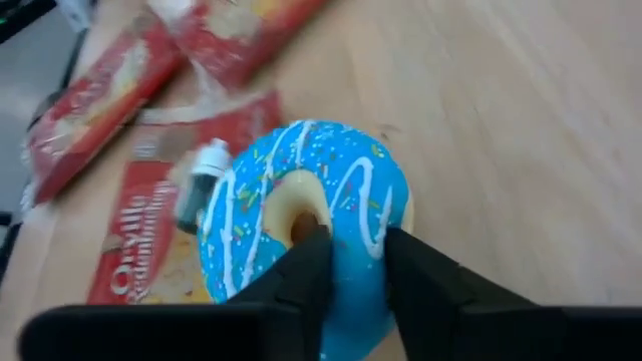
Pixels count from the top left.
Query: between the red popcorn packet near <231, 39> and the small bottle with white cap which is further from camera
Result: red popcorn packet
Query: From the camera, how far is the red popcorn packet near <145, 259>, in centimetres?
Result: 15.5
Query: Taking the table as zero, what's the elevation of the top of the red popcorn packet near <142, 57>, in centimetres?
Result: 1.7
